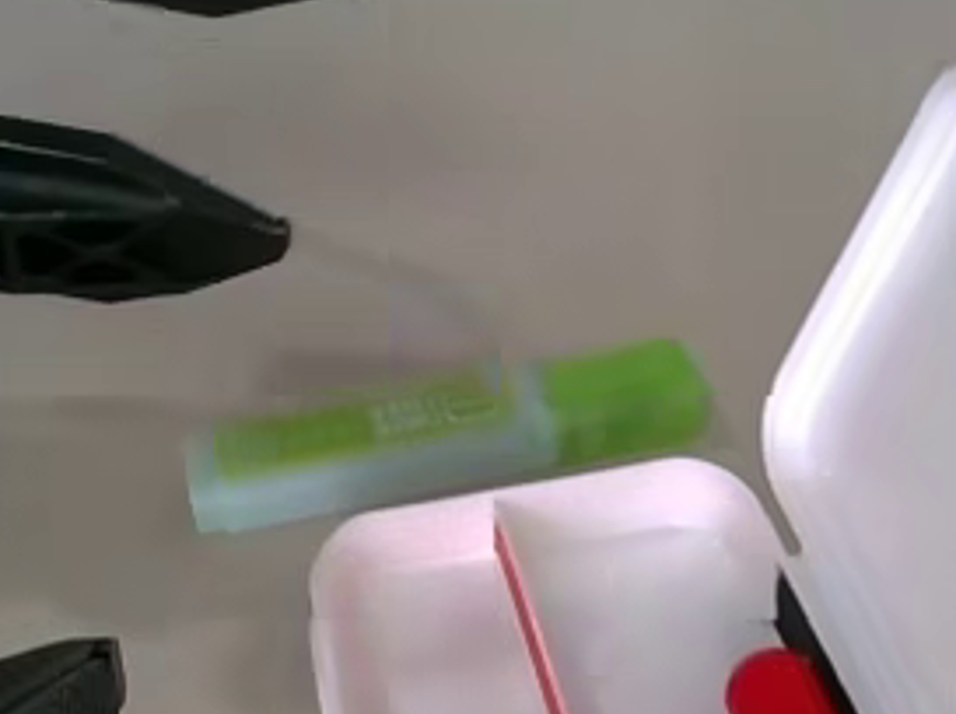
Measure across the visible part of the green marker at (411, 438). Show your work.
True size ≈ 11.1 cm
Edges: (191, 481), (703, 382)
Apparent size = √((703 - 191)² + (481 - 382)²) = 521 px
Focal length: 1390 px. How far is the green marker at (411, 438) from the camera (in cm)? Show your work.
Distance = focal length · true size / apparent size = 1390 · 11.1 / 521 = 29.6 cm
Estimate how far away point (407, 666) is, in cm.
25.7
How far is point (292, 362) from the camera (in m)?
0.32
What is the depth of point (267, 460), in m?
0.29
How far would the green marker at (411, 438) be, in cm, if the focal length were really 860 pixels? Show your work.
Distance = focal length · true size / apparent size = 860 · 11.1 / 521 = 18.3 cm
